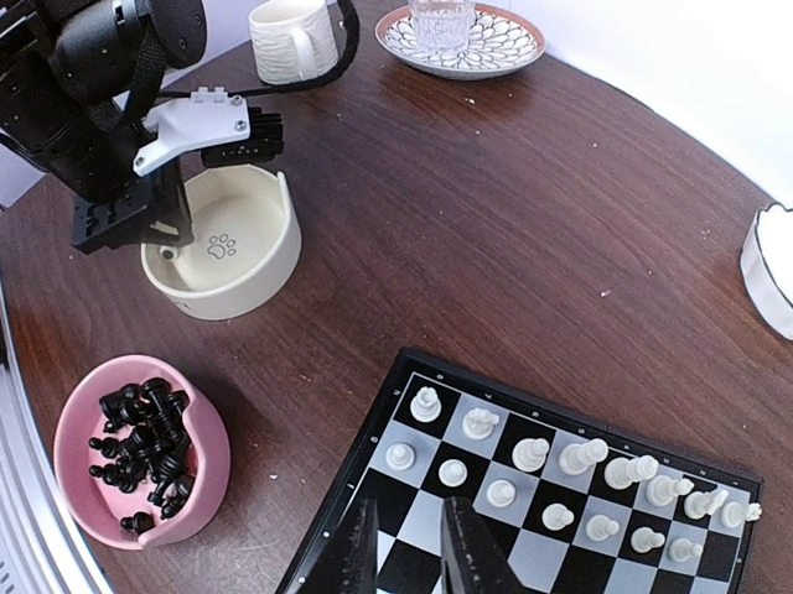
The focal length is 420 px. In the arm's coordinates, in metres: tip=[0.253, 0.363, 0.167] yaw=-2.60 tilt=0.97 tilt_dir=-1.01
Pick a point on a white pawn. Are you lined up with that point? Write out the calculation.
White pawn: pixel (576, 457)
Going straight down, the gripper lands at: (417, 523)
Offset right in the image ~ 0.091 m
Offset up in the image ~ 0.029 m
Image right, in the arm's axes = (cos(yaw), sin(yaw)) = (cos(-2.60), sin(-2.60)) = (-0.857, -0.516)
Image up, in the arm's axes = (-sin(yaw), cos(yaw)) = (0.516, -0.857)
Move = offset right * image right + offset up * image up = 0.091 * (-0.857, -0.516) + 0.029 * (0.516, -0.857) = (-0.063, -0.072) m
Target = tip + move = (0.253, 0.363) + (-0.063, -0.072) = (0.190, 0.291) m
Length of the move = sqrt((-0.063)**2 + (-0.072)**2) = 0.096 m
Lined up (within 0.02 m)? 0.096 >= 0.02, so no
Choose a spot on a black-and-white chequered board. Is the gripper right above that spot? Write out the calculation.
Black-and-white chequered board: pixel (560, 562)
Going straight down, the gripper lands at: (417, 523)
Offset right in the image ~ 0.081 m
Offset up in the image ~ -0.031 m
Image right, in the arm's axes = (cos(yaw), sin(yaw)) = (cos(-2.60), sin(-2.60)) = (-0.857, -0.516)
Image up, in the arm's axes = (-sin(yaw), cos(yaw)) = (0.516, -0.857)
Move = offset right * image right + offset up * image up = 0.081 * (-0.857, -0.516) + (-0.031) * (0.516, -0.857) = (-0.085, -0.015) m
Target = tip + move = (0.253, 0.363) + (-0.085, -0.015) = (0.168, 0.348) m
Length of the move = sqrt((-0.085)**2 + (-0.015)**2) = 0.086 m
Lined up (within 0.02 m)? 0.086 >= 0.02, so no
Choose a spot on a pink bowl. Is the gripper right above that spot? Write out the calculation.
Pink bowl: pixel (97, 506)
Going straight down, the gripper lands at: (417, 523)
Offset right in the image ~ -0.214 m
Offset up in the image ~ -0.014 m (as if seen from straight overhead; perspective puts the point's pixel above the landing spot)
Image right, in the arm's axes = (cos(yaw), sin(yaw)) = (cos(-2.60), sin(-2.60)) = (-0.857, -0.516)
Image up, in the arm's axes = (-sin(yaw), cos(yaw)) = (0.516, -0.857)
Move = offset right * image right + offset up * image up = -0.214 * (-0.857, -0.516) + (-0.014) * (0.516, -0.857) = (0.176, 0.122) m
Target = tip + move = (0.253, 0.363) + (0.176, 0.122) = (0.429, 0.485) m
Length of the move = sqrt(0.176**2 + 0.122**2) = 0.214 m
Lined up (within 0.02 m)? 0.214 >= 0.02, so no
